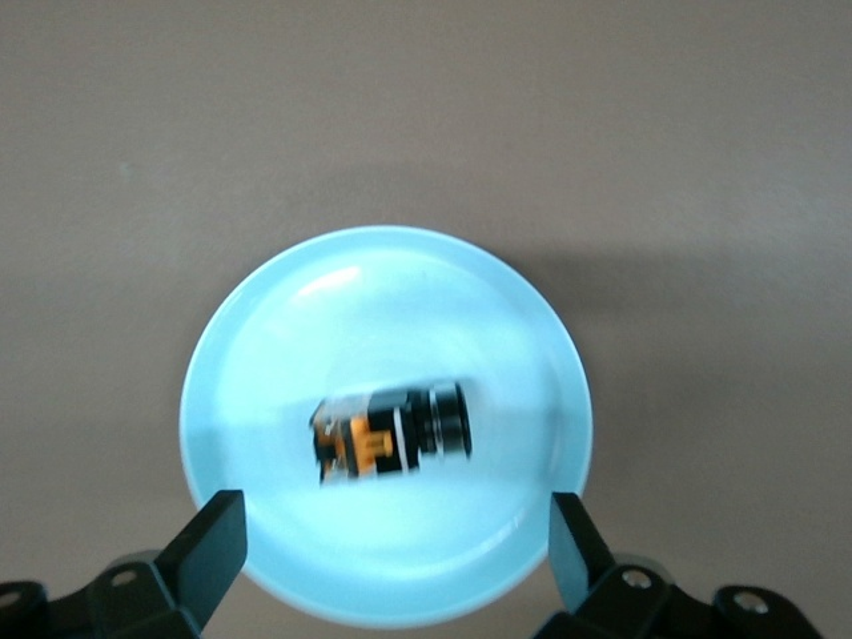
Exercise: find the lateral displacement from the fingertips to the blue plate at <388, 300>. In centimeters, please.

left by 0.9 cm

